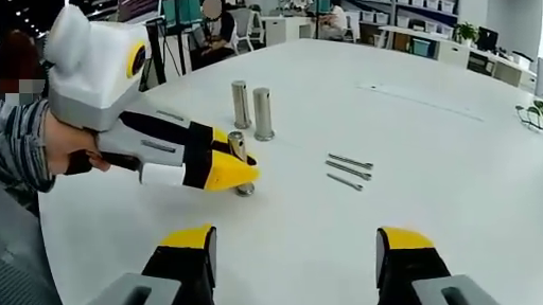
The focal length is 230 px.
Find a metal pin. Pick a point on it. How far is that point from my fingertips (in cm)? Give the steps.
Where the fingertips would meet: at (290, 233), depth: about 12.5 cm
Metal pin: at (243, 121), depth: about 30.8 cm
Ahead = object depth - fingertip depth = 30.8 - 12.5 = 18.3 cm
Right of the fingertips: about -6.1 cm
Down from the fingertips: about -7.5 cm
Distance = sqrt(ahead^2 + right^2 + down^2) = sqrt(18.3^2 + (-6.1)^2 + (-7.5)^2) = 20.7 cm
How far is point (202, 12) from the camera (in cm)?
154.7
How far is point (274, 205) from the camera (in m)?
0.19
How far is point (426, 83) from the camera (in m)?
0.50
